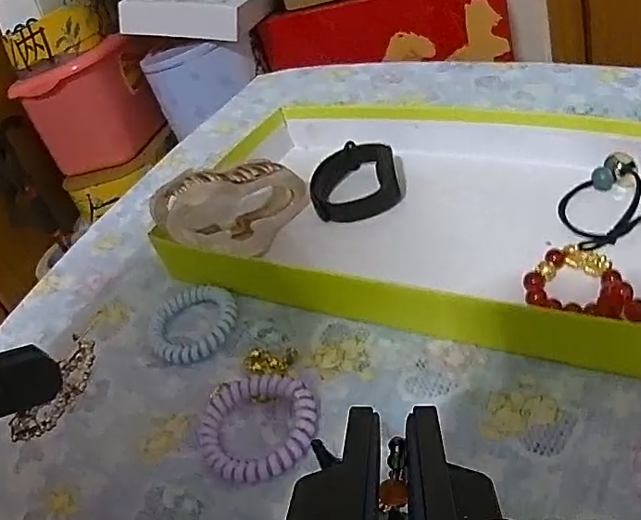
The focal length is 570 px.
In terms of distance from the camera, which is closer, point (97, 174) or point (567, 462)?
point (567, 462)

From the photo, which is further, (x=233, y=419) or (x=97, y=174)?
(x=97, y=174)

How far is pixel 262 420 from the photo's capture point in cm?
24.4

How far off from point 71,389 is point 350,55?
0.732 meters

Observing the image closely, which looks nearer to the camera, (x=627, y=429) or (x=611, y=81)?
(x=627, y=429)

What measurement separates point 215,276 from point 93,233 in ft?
0.557

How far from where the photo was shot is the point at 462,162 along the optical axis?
349 mm

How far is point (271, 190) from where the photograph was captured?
13.18 inches

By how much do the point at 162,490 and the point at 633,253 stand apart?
247 mm

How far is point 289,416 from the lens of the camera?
0.791 ft

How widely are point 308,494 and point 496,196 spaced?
0.257 metres

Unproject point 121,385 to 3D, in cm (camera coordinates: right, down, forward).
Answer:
(-10.7, 6.5, 28.6)

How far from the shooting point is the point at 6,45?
0.844 m

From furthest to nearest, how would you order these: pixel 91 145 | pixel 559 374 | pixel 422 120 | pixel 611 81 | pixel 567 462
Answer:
pixel 91 145 > pixel 611 81 > pixel 422 120 > pixel 559 374 > pixel 567 462

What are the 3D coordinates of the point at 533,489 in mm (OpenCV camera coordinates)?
(75, 83, 182)

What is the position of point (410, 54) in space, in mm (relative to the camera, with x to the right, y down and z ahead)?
(139, -332, 866)

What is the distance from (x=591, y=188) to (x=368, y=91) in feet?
0.765

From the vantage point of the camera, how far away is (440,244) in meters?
0.295

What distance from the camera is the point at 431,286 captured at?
274 mm

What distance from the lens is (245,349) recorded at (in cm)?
28.1

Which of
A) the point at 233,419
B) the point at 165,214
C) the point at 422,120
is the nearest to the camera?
the point at 233,419

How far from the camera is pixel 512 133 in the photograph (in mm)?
326

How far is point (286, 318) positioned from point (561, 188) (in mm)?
170
